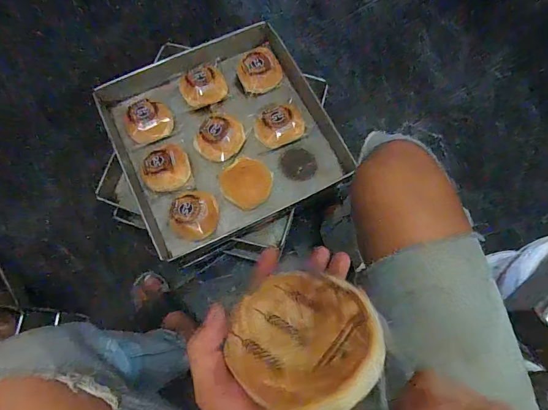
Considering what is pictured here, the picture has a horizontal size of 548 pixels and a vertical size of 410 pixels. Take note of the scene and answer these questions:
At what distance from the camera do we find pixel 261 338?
248 mm

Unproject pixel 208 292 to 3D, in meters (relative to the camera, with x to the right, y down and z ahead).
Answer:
(-0.148, 0.200, 0.834)

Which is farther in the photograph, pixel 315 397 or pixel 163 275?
pixel 163 275

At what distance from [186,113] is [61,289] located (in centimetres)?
51.6

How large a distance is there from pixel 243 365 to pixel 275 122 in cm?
59.0

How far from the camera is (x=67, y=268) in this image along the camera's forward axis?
88.8cm

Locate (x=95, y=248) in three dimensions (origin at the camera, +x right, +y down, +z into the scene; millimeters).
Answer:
(-445, 109, 914)

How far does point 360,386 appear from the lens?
224 millimetres

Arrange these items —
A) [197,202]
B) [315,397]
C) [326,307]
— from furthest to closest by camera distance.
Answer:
[197,202], [326,307], [315,397]

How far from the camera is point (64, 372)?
37.1 cm

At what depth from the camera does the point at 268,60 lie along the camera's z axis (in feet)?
2.702

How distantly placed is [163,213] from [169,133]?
190mm

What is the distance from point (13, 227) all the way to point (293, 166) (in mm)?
633

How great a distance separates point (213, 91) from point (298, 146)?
222 mm

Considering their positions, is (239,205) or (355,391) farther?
(239,205)

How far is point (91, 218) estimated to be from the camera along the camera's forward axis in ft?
2.983

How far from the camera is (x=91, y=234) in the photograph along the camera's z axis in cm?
91.2

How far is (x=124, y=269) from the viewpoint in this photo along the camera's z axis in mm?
925

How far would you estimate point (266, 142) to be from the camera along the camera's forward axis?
75.3cm

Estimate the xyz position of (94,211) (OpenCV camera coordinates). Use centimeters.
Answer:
(-44.6, 1.6, 91.1)

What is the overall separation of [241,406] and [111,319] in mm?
801

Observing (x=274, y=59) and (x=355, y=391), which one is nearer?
(x=355, y=391)

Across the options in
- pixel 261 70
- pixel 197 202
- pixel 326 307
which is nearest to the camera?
pixel 326 307
